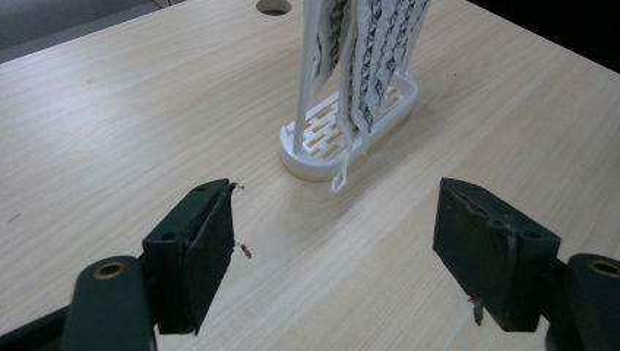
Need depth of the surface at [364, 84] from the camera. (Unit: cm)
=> ~20.8cm
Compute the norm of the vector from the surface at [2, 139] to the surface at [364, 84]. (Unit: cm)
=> ~32.1cm
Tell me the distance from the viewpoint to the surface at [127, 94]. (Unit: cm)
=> ~32.5cm
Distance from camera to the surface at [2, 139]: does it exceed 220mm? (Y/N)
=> Y
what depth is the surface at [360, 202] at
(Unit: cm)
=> ~27.2cm
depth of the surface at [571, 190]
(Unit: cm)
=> ~29.5cm
